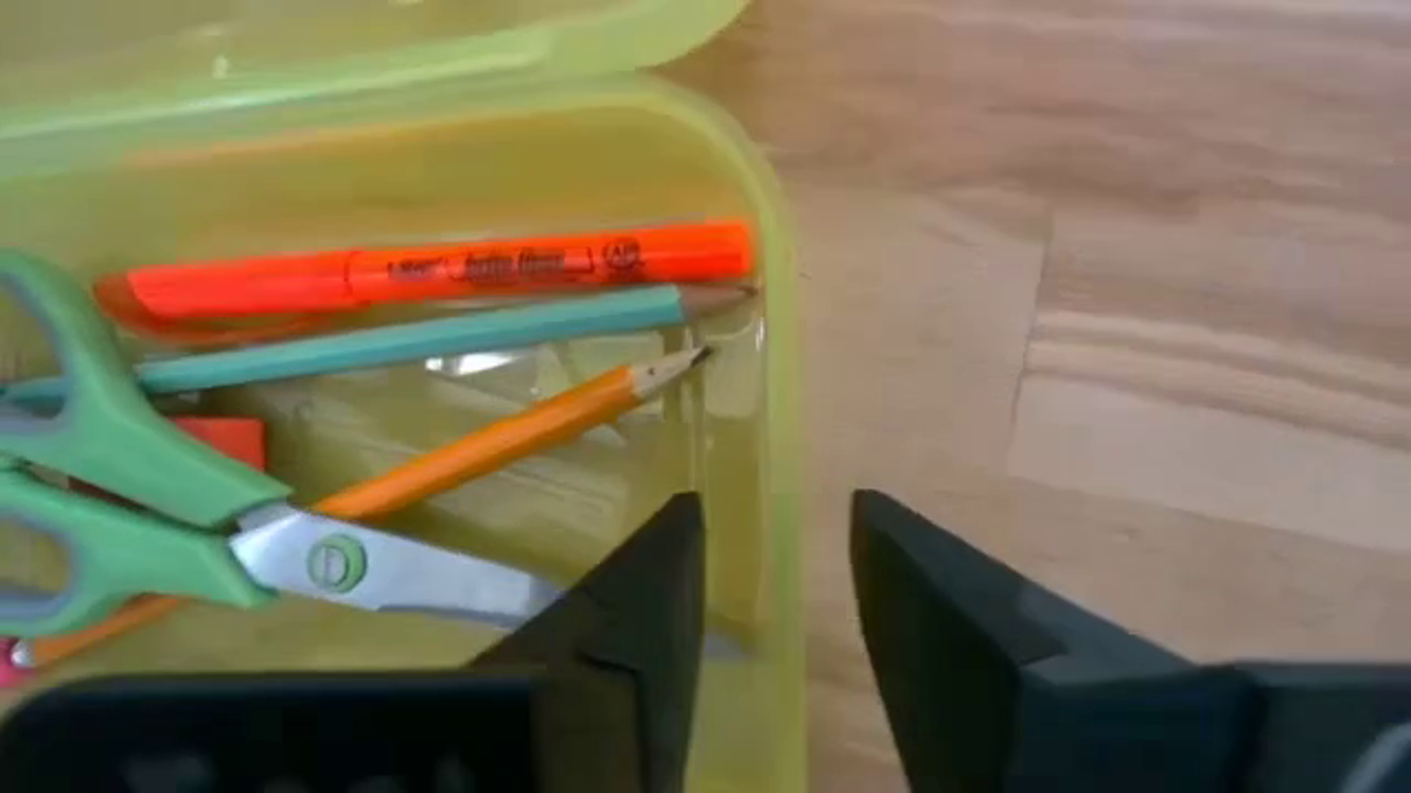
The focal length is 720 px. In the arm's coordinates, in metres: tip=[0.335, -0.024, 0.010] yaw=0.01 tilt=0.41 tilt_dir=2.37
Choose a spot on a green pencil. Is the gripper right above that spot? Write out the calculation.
Green pencil: at (397, 349)
Spot straight below the gripper: (811, 495)
Offset right in the image ≈ -0.078 m
Offset up in the image ≈ 0.026 m
Image right, in the arm's axes = (cos(yaw), sin(yaw)) = (cos(0.01), sin(0.01)) = (1.000, 0.010)
Image up, in the arm's axes = (-sin(yaw), cos(yaw)) = (-0.010, 1.000)
Move = offset right × image right + offset up × image up = -0.078 × (1.000, 0.010) + 0.026 × (-0.010, 1.000) = (-0.078, 0.025) m
Goal = tip + move = (0.335, -0.024) + (-0.078, 0.025) = (0.257, 0.001) m
Distance to move = √((-0.078)² + 0.025²) = 0.082 m
Lined up (within 0.02 m)? 0.082 ≥ 0.02, so no
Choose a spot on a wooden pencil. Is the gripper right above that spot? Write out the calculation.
Wooden pencil: at (497, 437)
Spot straight below the gripper: (811, 495)
Offset right in the image ≈ -0.058 m
Offset up in the image ≈ 0.010 m
Image right, in the arm's axes = (cos(yaw), sin(yaw)) = (cos(0.01), sin(0.01)) = (1.000, 0.010)
Image up, in the arm's axes = (-sin(yaw), cos(yaw)) = (-0.010, 1.000)
Move = offset right × image right + offset up × image up = -0.058 × (1.000, 0.010) + 0.010 × (-0.010, 1.000) = (-0.058, 0.009) m
Goal = tip + move = (0.335, -0.024) + (-0.058, 0.009) = (0.277, -0.015) m
Distance to move = √((-0.058)² + 0.009²) = 0.059 m
Lined up (within 0.02 m)? 0.059 ≥ 0.02, so no
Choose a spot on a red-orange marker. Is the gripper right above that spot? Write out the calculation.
Red-orange marker: at (442, 269)
Spot straight below the gripper: (811, 495)
Offset right in the image ≈ -0.066 m
Offset up in the image ≈ 0.040 m
Image right, in the arm's axes = (cos(yaw), sin(yaw)) = (cos(0.01), sin(0.01)) = (1.000, 0.010)
Image up, in the arm's axes = (-sin(yaw), cos(yaw)) = (-0.010, 1.000)
Move = offset right × image right + offset up × image up = -0.066 × (1.000, 0.010) + 0.040 × (-0.010, 1.000) = (-0.066, 0.039) m
Goal = tip + move = (0.335, -0.024) + (-0.066, 0.039) = (0.269, 0.015) m
Distance to move = √((-0.066)² + 0.039²) = 0.077 m
Lined up (within 0.02 m)? 0.077 ≥ 0.02, so no
